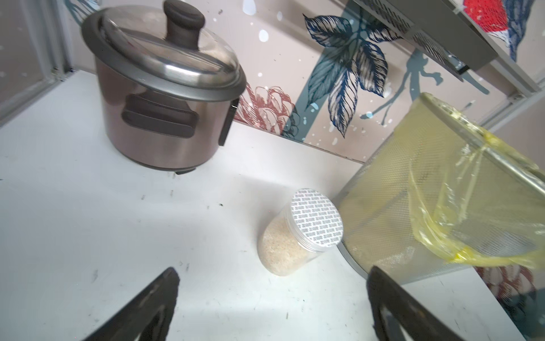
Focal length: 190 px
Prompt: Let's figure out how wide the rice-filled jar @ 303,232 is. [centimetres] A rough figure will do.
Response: About 8 cm.

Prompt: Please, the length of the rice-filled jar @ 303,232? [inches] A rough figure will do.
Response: About 6 in.

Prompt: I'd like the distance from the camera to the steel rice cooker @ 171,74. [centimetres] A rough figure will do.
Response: It's about 22 cm away.

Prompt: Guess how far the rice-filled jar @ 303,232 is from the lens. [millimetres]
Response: Somewhere near 234 mm.

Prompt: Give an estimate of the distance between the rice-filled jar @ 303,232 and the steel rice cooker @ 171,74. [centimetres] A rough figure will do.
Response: Around 23 cm.

